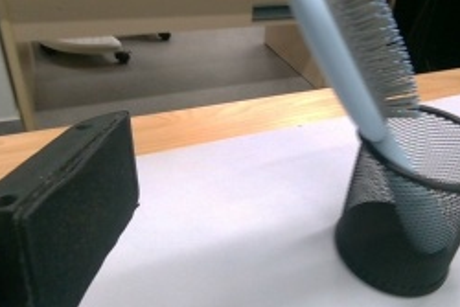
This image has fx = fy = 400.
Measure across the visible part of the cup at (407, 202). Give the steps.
True span: about 12.6 cm
Opposite edges: (363, 281), (456, 118)
Apparent span = sqrt((456 - 363)^2 + (281 - 118)^2) = 188 px
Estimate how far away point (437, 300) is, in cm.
25.9
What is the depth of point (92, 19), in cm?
126.9
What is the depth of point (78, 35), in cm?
127.8
